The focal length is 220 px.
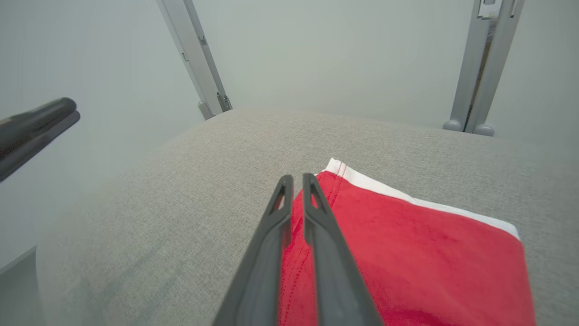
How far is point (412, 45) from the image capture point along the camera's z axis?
0.52 metres

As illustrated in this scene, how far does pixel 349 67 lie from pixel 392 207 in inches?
22.88

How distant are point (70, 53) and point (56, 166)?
0.38 m

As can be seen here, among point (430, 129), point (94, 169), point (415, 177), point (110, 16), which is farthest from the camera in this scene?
point (94, 169)

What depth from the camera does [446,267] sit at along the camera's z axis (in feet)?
0.42

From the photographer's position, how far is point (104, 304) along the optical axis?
213mm

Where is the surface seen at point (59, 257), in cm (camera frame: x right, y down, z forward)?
(-31.3, 13.1, 28.5)

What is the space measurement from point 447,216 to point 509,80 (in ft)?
1.64

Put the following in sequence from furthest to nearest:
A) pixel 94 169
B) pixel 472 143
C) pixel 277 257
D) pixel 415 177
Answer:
pixel 94 169 > pixel 472 143 > pixel 415 177 > pixel 277 257

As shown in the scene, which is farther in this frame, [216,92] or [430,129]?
[216,92]

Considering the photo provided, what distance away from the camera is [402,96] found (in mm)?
604

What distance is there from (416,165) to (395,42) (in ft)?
1.40

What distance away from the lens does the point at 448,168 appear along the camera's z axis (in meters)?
0.25

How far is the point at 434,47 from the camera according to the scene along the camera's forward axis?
0.50 m

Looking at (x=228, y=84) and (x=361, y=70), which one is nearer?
(x=361, y=70)

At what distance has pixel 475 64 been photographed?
0.47 meters

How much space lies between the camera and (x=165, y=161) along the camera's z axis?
403 millimetres

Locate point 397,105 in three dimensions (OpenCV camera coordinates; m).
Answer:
(0.305, -0.158, 0.626)

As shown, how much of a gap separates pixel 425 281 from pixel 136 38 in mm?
1082

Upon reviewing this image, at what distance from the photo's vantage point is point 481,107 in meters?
0.51

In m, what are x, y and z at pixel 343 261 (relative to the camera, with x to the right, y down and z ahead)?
(0.015, 0.027, 0.060)

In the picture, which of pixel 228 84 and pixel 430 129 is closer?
pixel 430 129

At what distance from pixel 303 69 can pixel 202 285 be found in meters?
0.71
